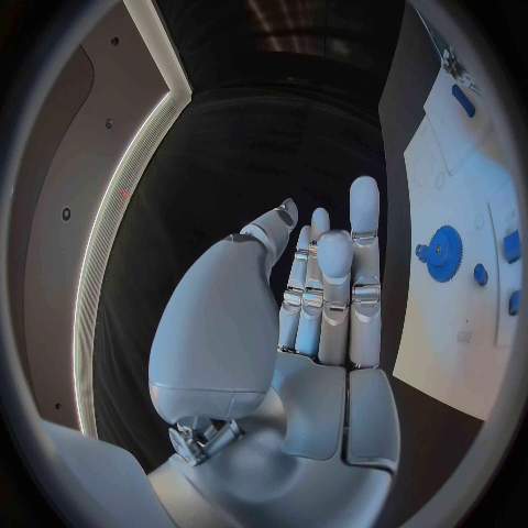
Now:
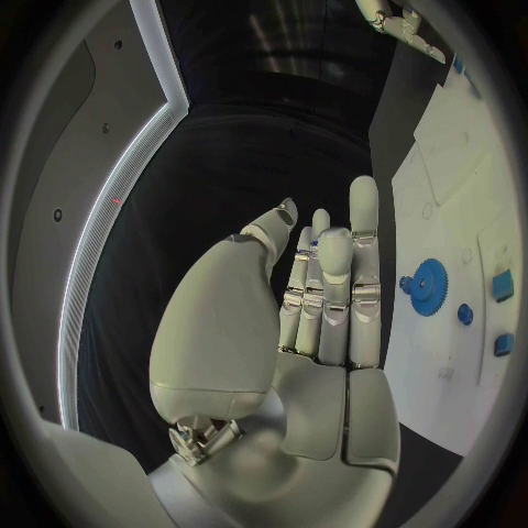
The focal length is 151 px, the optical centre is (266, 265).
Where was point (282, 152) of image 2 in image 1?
[290, 130]
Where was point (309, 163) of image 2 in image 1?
[318, 140]
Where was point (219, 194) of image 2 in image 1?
[229, 175]
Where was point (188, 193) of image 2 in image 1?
[197, 177]
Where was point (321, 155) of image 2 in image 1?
[330, 132]
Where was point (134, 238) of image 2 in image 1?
[145, 227]
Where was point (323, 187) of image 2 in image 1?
[334, 164]
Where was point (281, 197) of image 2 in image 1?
[291, 175]
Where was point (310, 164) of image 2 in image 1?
[319, 141]
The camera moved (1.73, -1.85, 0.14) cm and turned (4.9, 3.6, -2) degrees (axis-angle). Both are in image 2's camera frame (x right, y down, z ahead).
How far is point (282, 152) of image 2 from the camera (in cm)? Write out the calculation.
Same point in image 1: (290, 130)
Lens distortion: too large to triangulate
Estimated depth ≈ 75.2 cm
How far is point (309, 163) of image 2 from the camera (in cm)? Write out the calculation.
Same point in image 1: (318, 140)
Lens distortion: too large to triangulate
Estimated depth ≈ 71.3 cm
